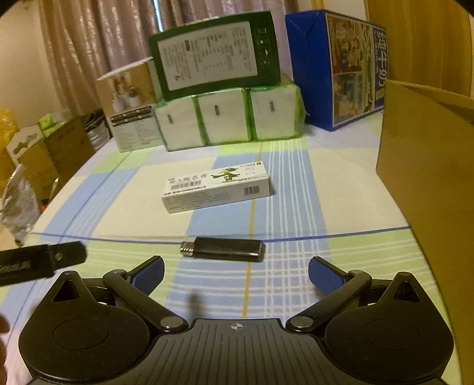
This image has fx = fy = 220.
- the green-wrapped tissue pack at column 228, row 119 / the blue carton at column 334, row 65 distance: 0.21 m.
- Distance (the white medicine box at column 216, row 189, the dark green box at column 216, row 53): 0.22 m.
- distant one of the black lighter at column 222, row 248, the dark green box at column 216, row 53: The dark green box.
